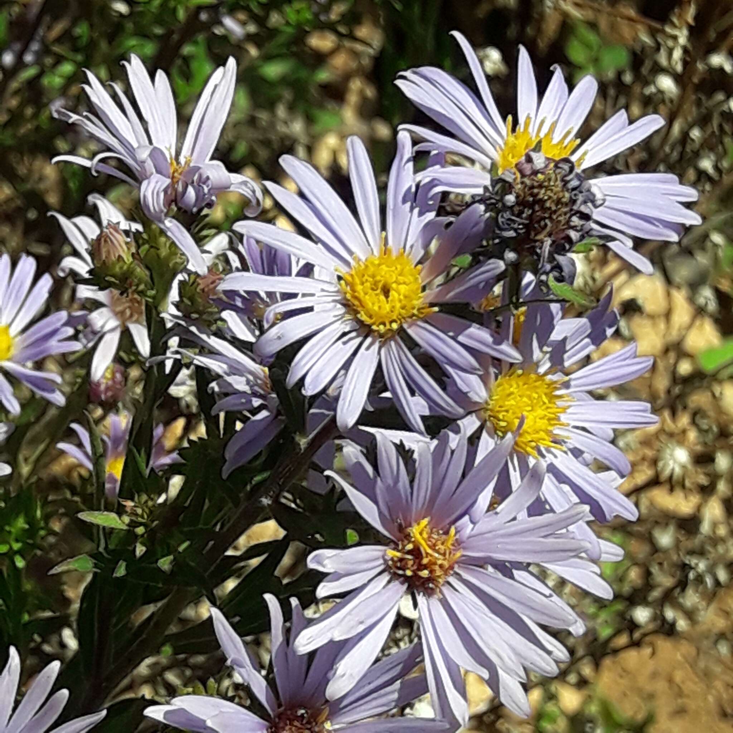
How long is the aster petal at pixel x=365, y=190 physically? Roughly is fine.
Roughly 13 mm
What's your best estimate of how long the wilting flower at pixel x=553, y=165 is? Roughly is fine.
Roughly 36 mm
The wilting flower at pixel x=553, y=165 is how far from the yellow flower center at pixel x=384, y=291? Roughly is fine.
Roughly 22 mm
